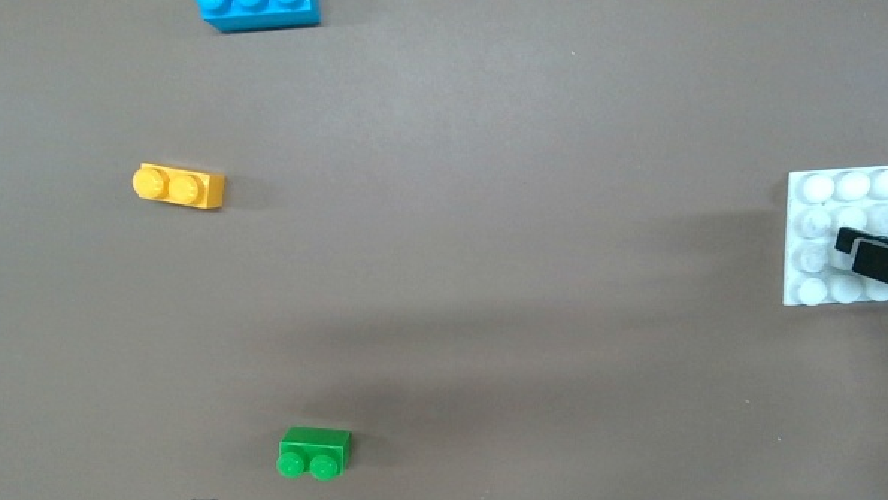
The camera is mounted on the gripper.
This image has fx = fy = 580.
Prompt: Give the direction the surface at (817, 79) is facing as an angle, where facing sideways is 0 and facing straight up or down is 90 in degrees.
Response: approx. 90 deg

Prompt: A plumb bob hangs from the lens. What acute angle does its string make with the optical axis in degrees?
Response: approx. 6 deg

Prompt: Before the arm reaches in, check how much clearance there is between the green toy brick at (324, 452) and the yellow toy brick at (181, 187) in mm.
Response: approx. 228 millimeters

